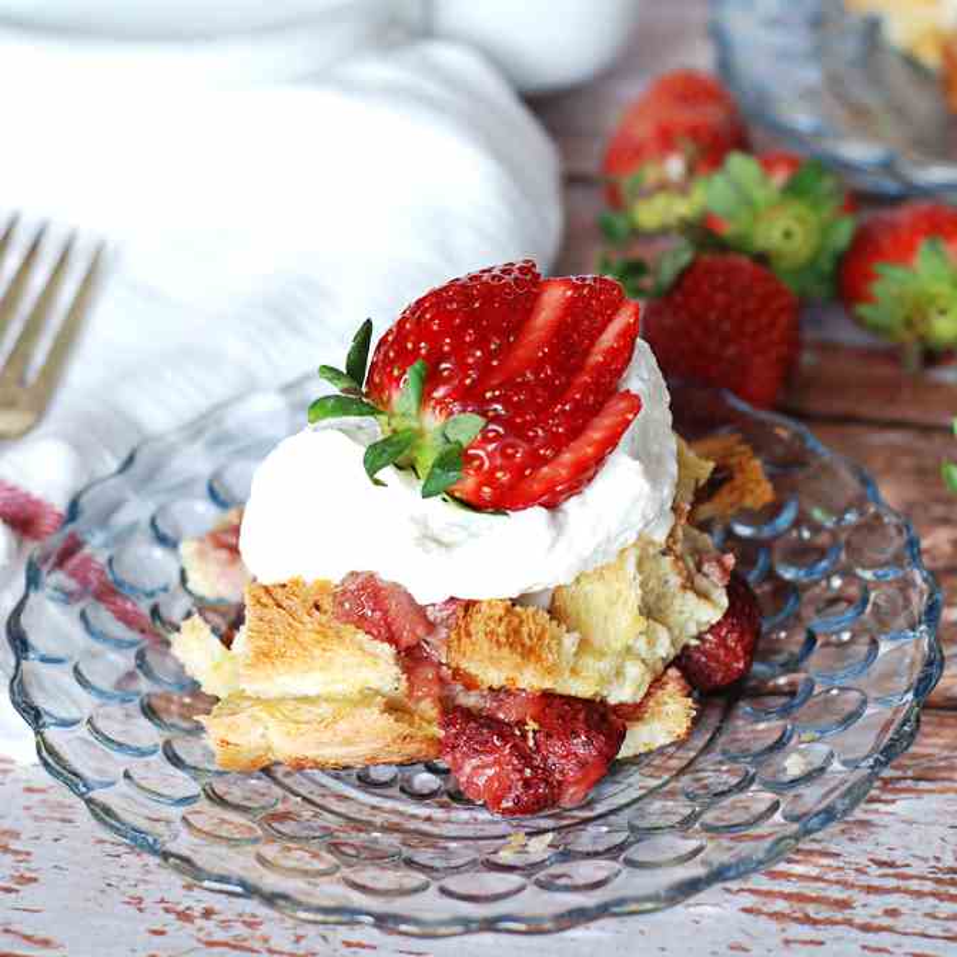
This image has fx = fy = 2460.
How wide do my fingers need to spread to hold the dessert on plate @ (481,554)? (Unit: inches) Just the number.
4.3
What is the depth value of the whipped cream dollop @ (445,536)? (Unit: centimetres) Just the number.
43.8
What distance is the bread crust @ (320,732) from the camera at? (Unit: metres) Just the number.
0.445
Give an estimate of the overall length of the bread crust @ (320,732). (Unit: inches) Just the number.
1.6
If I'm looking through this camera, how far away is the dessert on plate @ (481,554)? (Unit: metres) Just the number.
0.436
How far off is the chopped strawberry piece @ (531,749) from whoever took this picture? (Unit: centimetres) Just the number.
43.9
